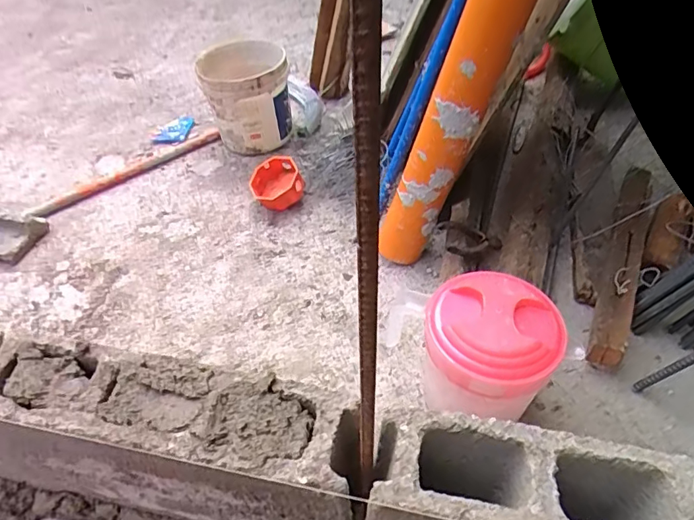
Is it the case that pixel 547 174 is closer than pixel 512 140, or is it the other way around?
pixel 547 174

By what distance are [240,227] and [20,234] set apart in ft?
1.40

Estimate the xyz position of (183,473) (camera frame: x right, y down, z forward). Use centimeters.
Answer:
(-15.0, 19.7, 46.9)

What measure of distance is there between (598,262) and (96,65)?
1.47 m

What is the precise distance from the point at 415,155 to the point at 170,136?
0.70m

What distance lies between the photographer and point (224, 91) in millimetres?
987

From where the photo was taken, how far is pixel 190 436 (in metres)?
0.45

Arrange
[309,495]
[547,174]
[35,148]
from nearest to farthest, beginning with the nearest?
[309,495], [547,174], [35,148]

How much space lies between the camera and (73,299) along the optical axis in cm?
91.1

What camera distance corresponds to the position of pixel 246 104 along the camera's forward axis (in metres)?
1.03

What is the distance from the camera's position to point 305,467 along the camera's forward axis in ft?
1.42

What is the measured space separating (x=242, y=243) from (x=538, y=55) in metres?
0.93

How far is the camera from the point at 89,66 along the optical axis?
1.49m

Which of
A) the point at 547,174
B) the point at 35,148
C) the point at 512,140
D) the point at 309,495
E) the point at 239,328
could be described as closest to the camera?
the point at 309,495

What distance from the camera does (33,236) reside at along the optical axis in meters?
1.00

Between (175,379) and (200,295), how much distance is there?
42.0 cm

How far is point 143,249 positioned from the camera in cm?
98.4

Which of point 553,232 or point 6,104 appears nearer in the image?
point 553,232

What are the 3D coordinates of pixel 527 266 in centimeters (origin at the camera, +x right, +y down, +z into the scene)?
(30.1, 1.1, 85.0)

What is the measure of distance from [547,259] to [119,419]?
705mm

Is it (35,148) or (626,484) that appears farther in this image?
(35,148)

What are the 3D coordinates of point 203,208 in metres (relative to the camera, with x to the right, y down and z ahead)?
(-0.302, -0.109, 1.068)

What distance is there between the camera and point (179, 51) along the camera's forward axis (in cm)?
158.3
